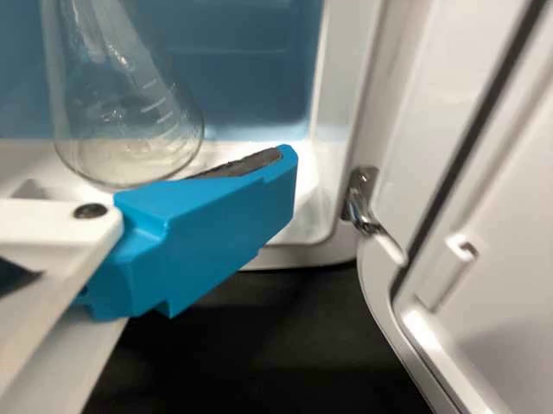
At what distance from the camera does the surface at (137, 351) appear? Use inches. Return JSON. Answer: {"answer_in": 7.2}
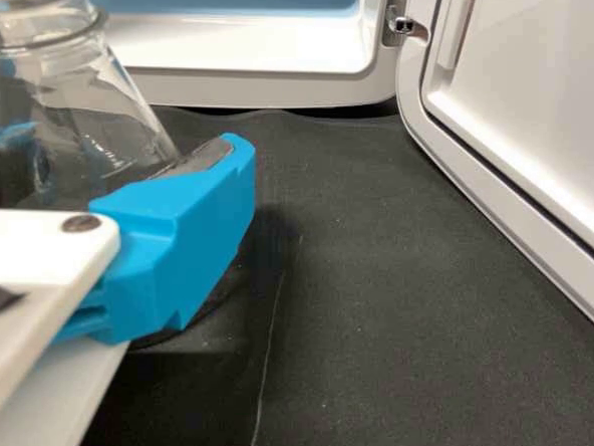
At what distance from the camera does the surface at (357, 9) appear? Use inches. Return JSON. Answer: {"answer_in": 12.5}
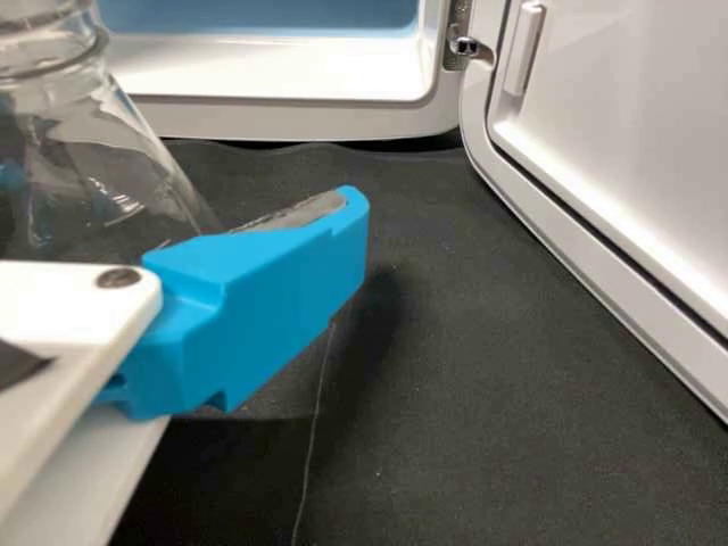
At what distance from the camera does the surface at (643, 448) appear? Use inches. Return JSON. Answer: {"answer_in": 6.1}
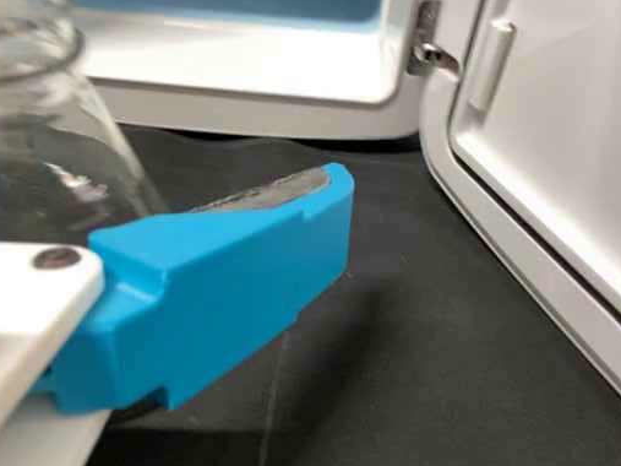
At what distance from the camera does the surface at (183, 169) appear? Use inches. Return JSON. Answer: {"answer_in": 10.7}
